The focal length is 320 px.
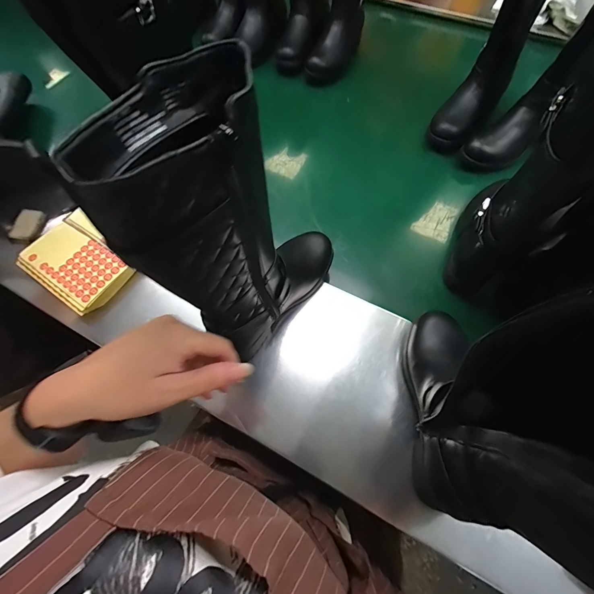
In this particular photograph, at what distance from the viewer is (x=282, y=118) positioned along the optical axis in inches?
33.80

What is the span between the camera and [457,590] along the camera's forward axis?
3.101 ft

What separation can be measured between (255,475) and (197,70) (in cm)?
41.9

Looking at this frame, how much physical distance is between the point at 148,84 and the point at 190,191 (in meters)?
0.081

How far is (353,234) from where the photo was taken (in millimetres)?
553

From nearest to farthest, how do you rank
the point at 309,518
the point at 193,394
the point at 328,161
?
the point at 193,394 < the point at 309,518 < the point at 328,161

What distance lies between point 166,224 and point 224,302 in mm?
134

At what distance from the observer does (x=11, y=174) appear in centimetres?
56.7

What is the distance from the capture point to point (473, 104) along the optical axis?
0.620m

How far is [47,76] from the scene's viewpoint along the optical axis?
1.168 m

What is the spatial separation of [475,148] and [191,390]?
2.085 ft

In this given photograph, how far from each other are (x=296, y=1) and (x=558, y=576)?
3.541 feet

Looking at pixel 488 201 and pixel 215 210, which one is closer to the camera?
pixel 215 210

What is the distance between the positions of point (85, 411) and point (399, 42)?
1.279 m

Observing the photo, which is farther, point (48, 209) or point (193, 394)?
point (48, 209)

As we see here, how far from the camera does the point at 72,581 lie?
0.161 m

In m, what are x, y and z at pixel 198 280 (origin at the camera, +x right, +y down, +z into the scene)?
(-0.082, -0.014, 0.264)

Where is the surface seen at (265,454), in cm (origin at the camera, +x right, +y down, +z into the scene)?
(-4.2, 21.0, 42.1)

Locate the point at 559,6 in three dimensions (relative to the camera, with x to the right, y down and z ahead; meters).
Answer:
(0.634, -0.701, 0.764)

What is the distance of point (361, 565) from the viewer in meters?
0.379

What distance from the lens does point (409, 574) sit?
3.102 ft

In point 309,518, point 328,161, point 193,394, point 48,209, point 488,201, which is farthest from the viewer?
point 328,161
